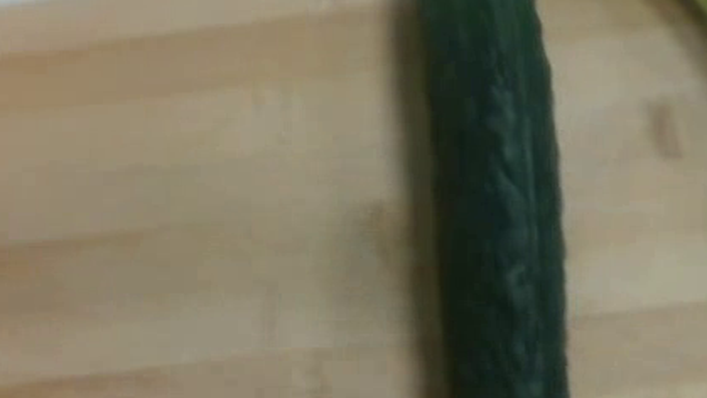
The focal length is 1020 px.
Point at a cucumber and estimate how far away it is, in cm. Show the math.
Location: (488, 68)
Opposite edges: (437, 254), (562, 246)
Apparent size = sqrt((562 - 437)^2 + (254 - 246)^2) = 125 px
Real size ≈ 3.7 cm
Depth = focal length * real size / apparent size = 1020 * 3.7 / 125 = 30.2 cm
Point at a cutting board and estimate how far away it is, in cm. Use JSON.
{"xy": [135, 211], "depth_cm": 34.2}
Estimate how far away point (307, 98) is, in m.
0.348
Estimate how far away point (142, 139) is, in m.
0.348
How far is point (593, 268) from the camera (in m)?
0.327
